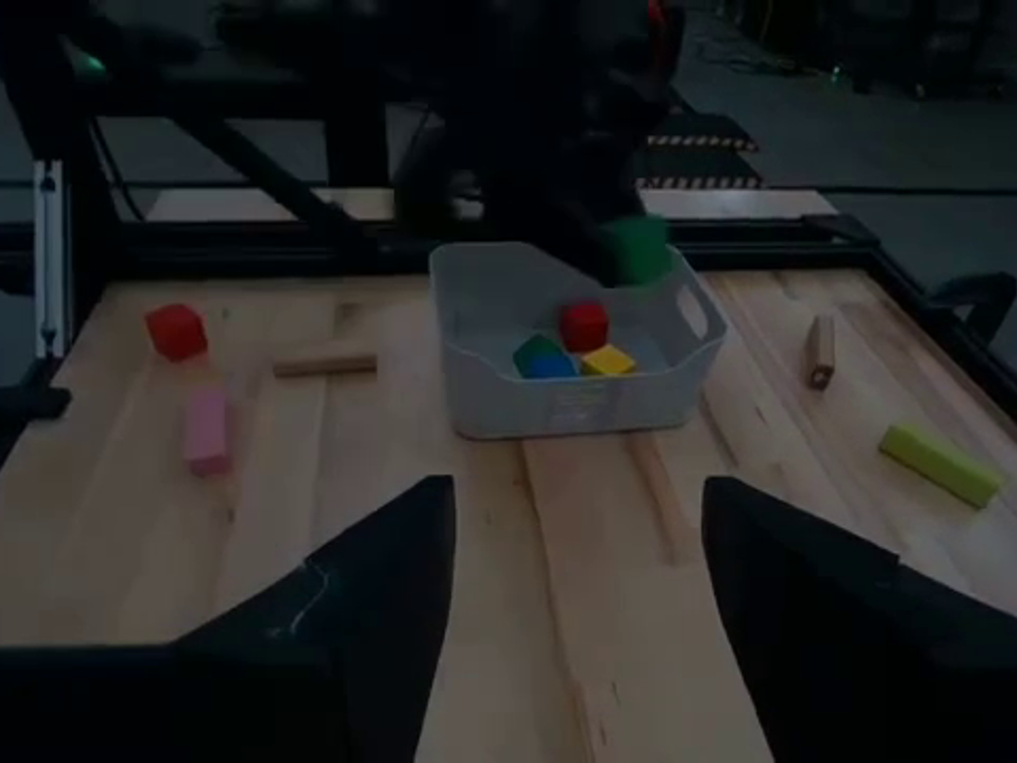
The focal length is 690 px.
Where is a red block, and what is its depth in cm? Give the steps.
Pixel: (176, 329)
Edges: (168, 305), (186, 359)
Apparent size = √((186 - 168)² + (359 - 305)²) = 57 px
Real size ≈ 4.3 cm
Depth = focal length × real size / apparent size = 690 × 4.3 / 57 = 52.1 cm
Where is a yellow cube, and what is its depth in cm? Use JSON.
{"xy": [609, 361], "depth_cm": 49.5}
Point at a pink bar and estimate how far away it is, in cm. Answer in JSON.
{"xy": [208, 405], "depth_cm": 46.9}
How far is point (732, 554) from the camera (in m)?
0.09
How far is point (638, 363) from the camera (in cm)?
54.6
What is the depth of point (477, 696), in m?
0.34
